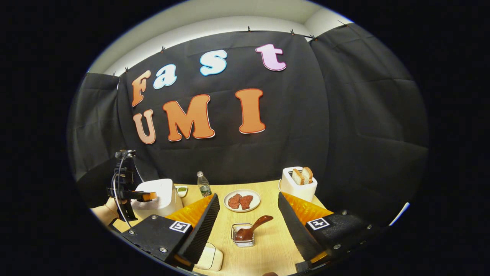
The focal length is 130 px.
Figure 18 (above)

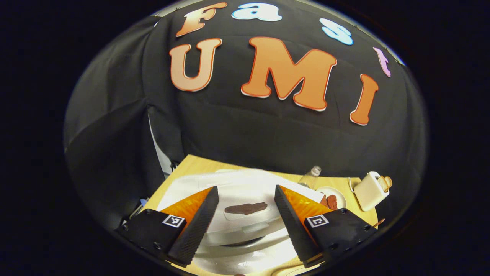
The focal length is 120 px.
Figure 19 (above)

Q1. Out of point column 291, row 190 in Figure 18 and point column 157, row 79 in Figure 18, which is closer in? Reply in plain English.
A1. It's point column 291, row 190 in Figure 18.

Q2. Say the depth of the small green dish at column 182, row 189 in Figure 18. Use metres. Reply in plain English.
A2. Around 0.691 meters.

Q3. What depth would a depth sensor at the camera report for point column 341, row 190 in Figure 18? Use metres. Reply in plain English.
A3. The depth is 0.541 meters.

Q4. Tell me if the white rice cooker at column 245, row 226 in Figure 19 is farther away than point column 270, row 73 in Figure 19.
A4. No

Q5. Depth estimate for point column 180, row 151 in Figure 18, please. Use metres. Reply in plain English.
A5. Maybe 0.758 meters.

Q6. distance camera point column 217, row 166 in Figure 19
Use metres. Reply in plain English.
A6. Depth: 0.623 meters.

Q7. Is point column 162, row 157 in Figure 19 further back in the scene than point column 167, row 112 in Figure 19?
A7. Yes

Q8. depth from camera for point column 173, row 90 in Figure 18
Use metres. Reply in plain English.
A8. The camera is 0.656 meters from point column 173, row 90 in Figure 18.

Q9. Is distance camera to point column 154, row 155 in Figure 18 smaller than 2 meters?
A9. Yes

